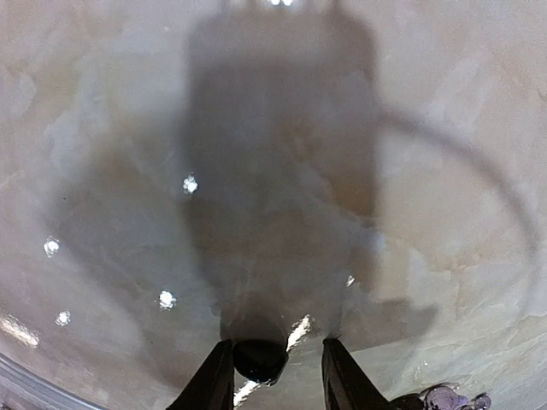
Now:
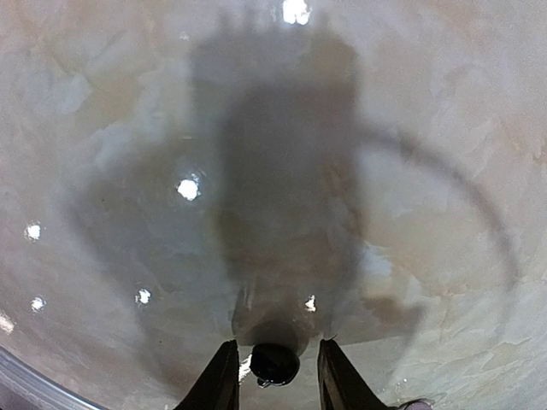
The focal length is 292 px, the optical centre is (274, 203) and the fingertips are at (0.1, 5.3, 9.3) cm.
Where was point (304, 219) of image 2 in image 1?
[271, 193]
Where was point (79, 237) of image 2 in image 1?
[51, 239]
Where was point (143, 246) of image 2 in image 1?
[110, 242]
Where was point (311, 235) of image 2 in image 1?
[282, 210]
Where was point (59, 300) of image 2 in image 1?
[51, 308]
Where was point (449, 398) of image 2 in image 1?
[475, 379]
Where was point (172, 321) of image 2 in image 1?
[157, 320]
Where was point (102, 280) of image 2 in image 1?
[82, 283]
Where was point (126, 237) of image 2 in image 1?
[93, 235]
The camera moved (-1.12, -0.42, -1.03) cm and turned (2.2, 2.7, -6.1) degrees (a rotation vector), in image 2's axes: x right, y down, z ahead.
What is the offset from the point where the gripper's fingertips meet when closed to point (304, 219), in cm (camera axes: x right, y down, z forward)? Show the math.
Same point in image 1: (271, 193)
Lens distortion: small
Without the rotation = (271, 193) rotated by (-2.2, -2.7, 6.1) degrees = (258, 203)
Disparity in x = 258 - 304 = -46 px
Pixels from centre = 258 - 274 = -16 px
Depth = (focal length × move right - pixels from centre × move ahead) / disparity = (292 × (-1.12) - (-16) × (-1.03)) / (-46) = (-327.04 - 16.48) / (-46) = -343.52 / (-46) = 7.5 cm
Right of the camera = (x - centre x) × depth / focal length = (304 - 274) × 7.5 / 292 = 0.8 cm
Down from the camera = (y - centre y) × depth / focal length = (219 - 203) × 7.5 / 292 = 0.4 cm
Offset = (right, down, depth) - fingertips = (0.8, 0.4, 7.5) - (0.1, 5.3, 9.3) = (0.7, -4.9, -1.8) cm
Between the fingers? no
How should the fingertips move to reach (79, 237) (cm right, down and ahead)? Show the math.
Same point in image 1: (51, 239)
Lens distortion: too large to triangulate
Estimated depth ≈ 8.0 cm
Right of the camera ≈ -6.3 cm
Down from the camera ≈ 1.1 cm
Offset = (right, down, depth) - fingertips = (-6.3, 1.1, 8.0) - (0.1, 5.3, 9.3) = (-6.4, -4.2, -1.3) cm
Between the fingers? no
